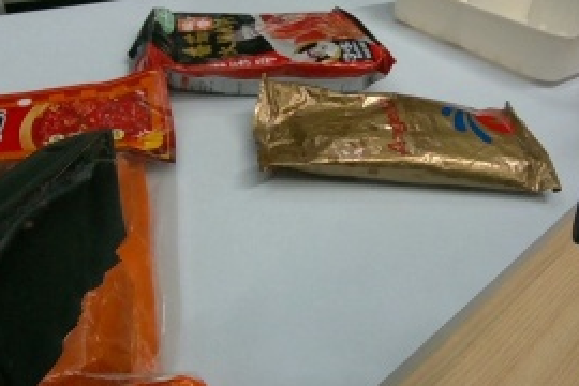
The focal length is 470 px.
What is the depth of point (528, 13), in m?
0.551
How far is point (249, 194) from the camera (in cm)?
27.1
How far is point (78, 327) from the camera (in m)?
0.169
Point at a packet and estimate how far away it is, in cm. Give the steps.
Position in the image: (389, 138)
Endpoints: (253, 124), (543, 149)
Apparent size = sqrt((543 - 253)^2 + (149 - 124)^2) = 291 px
Actual size ≈ 19.1 cm
Distance from the camera = focal length * actual size / apparent size = 470 * 19.1 / 291 = 30.8 cm
